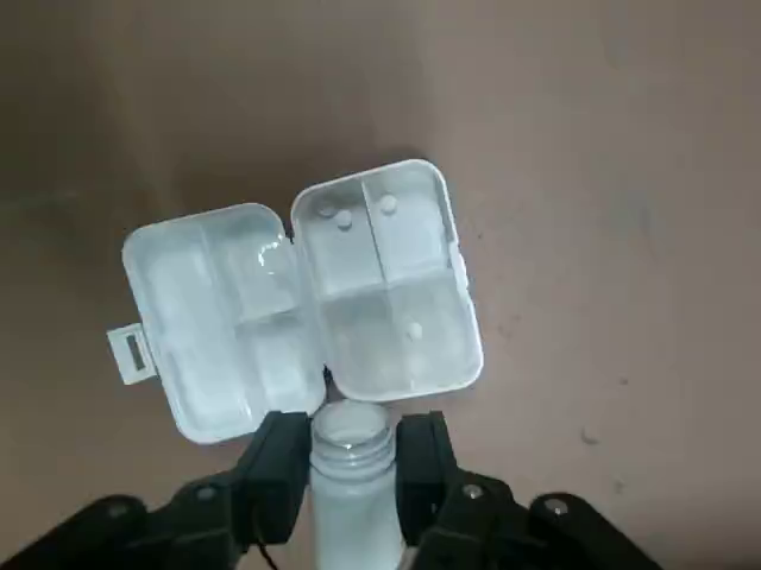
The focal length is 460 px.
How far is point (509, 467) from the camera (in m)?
0.25
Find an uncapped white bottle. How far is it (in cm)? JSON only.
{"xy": [350, 506], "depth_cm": 13.3}
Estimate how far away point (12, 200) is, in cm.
23.4
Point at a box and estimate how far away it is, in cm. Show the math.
Pixel: (310, 296)
Endpoints: (110, 345), (464, 267)
Apparent size = √((464 - 110)² + (345 - 267)²) = 362 px
Real size ≈ 16.3 cm
Distance from the camera = focal length × real size / apparent size = 460 × 16.3 / 362 = 20.7 cm
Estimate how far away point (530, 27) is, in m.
0.22
